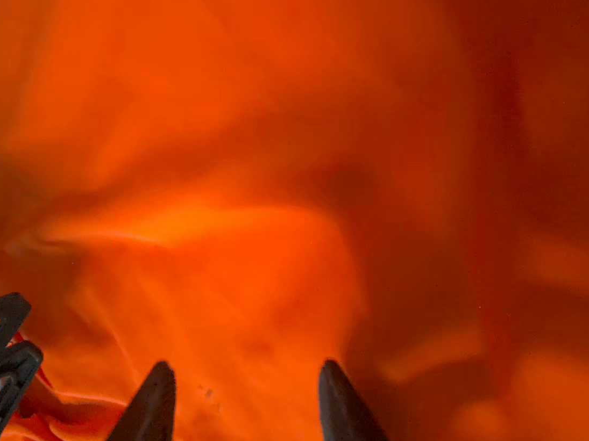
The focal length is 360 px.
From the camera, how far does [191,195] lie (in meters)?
0.116

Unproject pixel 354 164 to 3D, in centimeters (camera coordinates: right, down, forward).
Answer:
(1.5, -1.4, 9.6)

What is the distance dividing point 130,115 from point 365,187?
3.33 inches

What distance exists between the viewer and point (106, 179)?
13.5 centimetres

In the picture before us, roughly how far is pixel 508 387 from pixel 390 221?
0.145 ft

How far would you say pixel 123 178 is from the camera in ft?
0.427

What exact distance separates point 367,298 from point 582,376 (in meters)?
0.044

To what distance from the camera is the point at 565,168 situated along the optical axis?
8.1 centimetres

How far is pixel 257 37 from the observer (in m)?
0.093

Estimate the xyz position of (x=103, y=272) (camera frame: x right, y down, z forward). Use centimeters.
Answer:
(-8.5, 2.1, 15.3)

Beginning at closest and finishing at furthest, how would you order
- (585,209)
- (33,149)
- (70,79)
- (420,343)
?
(585,209) < (420,343) < (70,79) < (33,149)

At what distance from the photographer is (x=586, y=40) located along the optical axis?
7.3 cm

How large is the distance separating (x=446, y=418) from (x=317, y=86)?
0.290 ft

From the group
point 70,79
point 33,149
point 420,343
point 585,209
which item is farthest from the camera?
point 33,149

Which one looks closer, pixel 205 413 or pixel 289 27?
pixel 289 27

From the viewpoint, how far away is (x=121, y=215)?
0.440 feet

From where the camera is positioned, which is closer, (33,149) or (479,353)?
(479,353)

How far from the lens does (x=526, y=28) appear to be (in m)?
0.075

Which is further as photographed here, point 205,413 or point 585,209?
point 205,413

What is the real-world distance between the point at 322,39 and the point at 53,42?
0.357 ft

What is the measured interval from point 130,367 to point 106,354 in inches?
0.66

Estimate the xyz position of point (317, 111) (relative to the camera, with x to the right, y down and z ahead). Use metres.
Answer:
(0.006, -0.027, 0.095)

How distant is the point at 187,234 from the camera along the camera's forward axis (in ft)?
0.402
